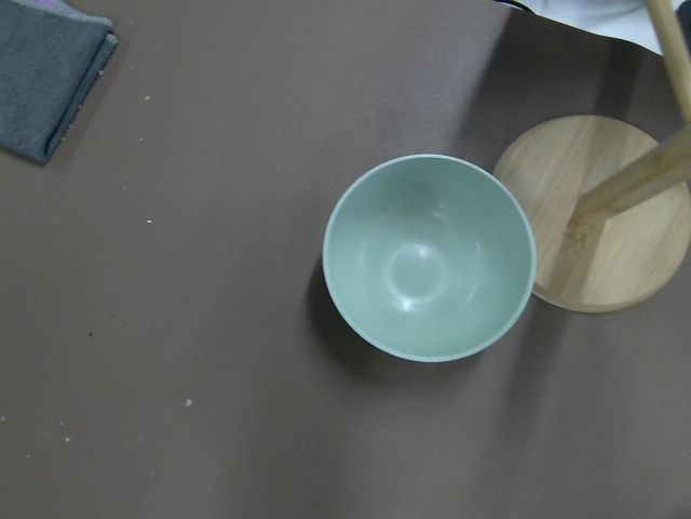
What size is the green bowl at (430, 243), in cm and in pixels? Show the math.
Real size ~ 13.3 cm
Opposite edges: (354, 183), (504, 333)
Size in pixels = sqrt((504 - 354)**2 + (333 - 183)**2) = 212 px
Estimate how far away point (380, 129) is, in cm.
39.3
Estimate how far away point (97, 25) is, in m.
0.399
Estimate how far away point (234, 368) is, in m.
0.361
